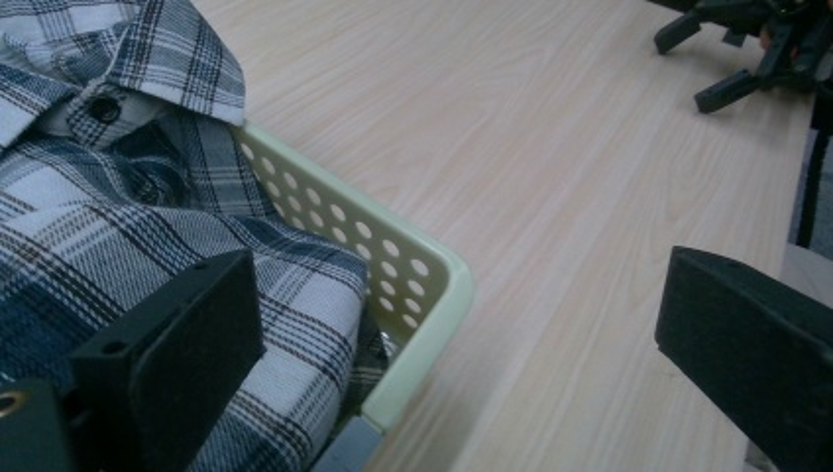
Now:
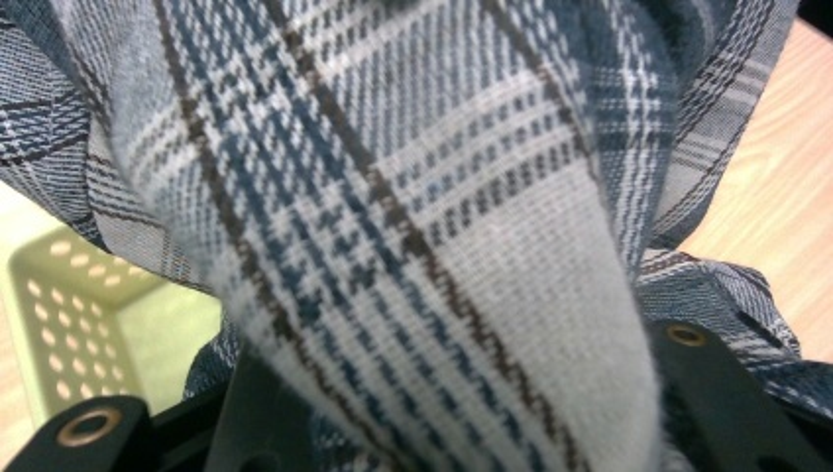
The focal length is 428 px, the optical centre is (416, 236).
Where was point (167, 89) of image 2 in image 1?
out of view
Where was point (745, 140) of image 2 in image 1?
[522, 42]
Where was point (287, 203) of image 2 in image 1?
out of view
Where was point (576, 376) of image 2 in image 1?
out of view
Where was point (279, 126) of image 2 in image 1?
out of view
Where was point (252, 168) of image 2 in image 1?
out of view
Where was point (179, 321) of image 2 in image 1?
out of view
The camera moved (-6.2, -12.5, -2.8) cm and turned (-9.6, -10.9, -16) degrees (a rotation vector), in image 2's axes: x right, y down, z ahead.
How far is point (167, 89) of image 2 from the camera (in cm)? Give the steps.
In image 1: out of view, so can't triangulate
Estimated depth ≈ 5.9 cm
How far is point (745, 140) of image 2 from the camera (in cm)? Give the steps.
In image 1: (522, 42)
Lens distortion: small
Corrected for the turn = (522, 42) rotated by (9.6, 10.9, 16) degrees = (700, -16)
Shift in y = -16 - 140 = -156 px
Pixels from centre = -16 - 236 = -252 px
Depth = (focal length · move down - pixels from centre · move ahead) / shift = (428 · (-12.5) - (-252) · (-2.8)) / (-156) = (-5350 - 705.6) / (-156) = -6055.6 / (-156) = 38.8 cm
